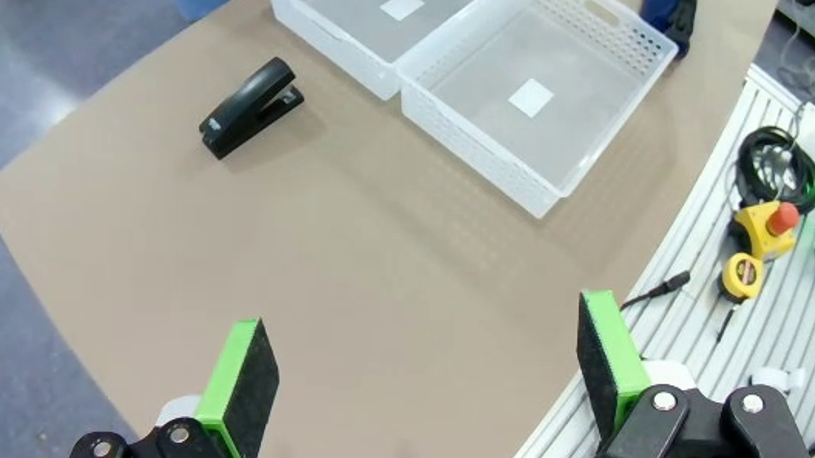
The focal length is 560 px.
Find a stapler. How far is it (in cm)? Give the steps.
Pixel: (252, 107)
Endpoints: (202, 139), (293, 75)
Apparent size = √((293 − 202)² + (139 − 75)²) = 111 px
True size ≈ 11.6 cm
Depth = focal length × true size / apparent size = 560 × 11.6 / 111 = 58.5 cm
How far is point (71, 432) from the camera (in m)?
1.177
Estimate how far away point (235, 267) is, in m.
0.519
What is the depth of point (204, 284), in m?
0.507
